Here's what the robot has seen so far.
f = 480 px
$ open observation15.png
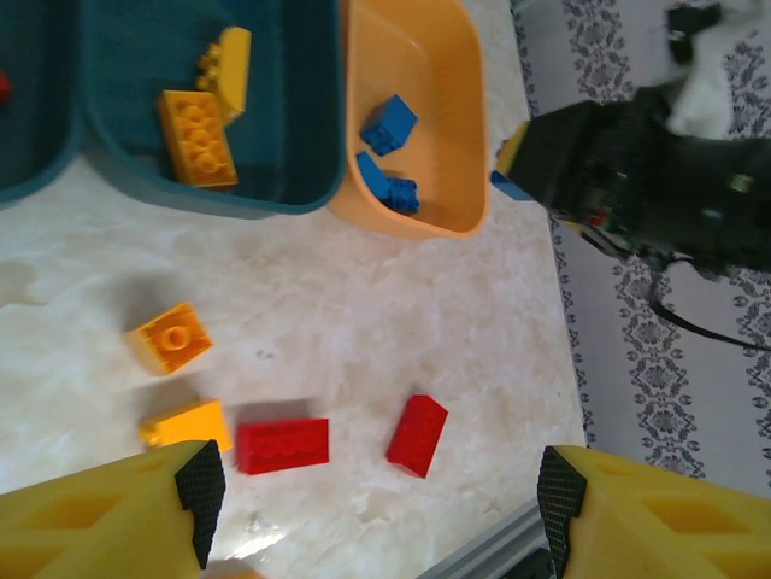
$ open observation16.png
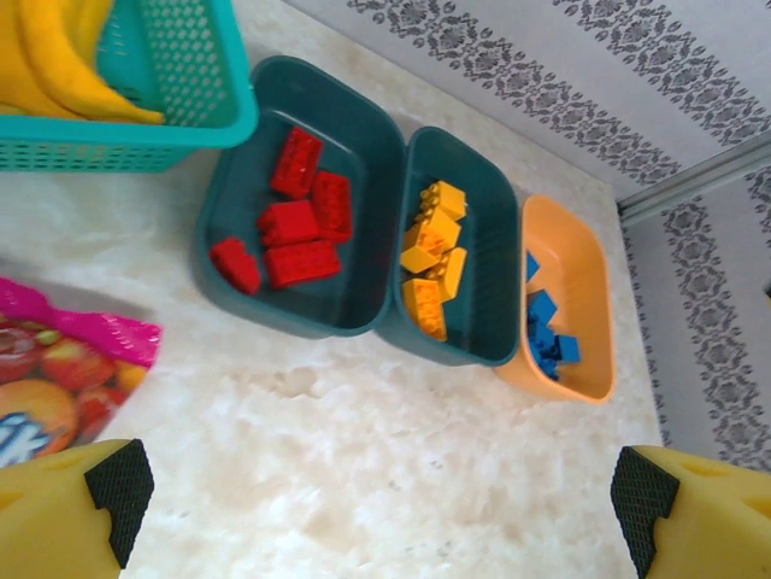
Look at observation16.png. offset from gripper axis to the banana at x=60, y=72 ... 21 centimeters to the left, 7 centimeters up
